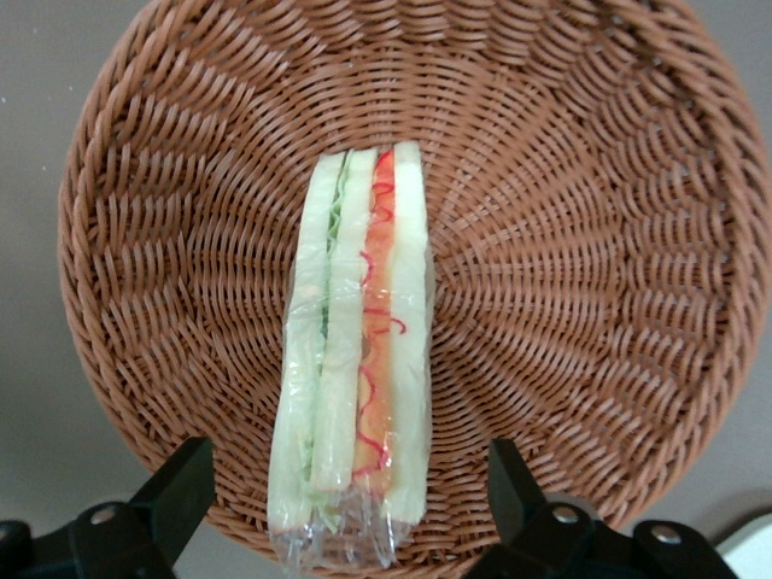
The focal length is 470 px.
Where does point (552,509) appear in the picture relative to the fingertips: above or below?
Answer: Below
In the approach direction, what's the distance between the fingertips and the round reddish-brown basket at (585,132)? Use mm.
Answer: 69 mm
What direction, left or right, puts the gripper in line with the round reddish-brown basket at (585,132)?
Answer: Right
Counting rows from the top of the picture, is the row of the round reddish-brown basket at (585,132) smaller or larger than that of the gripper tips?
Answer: Smaller
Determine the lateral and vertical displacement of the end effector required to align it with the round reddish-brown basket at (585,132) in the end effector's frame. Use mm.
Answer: Right: 102 mm, up: 117 mm
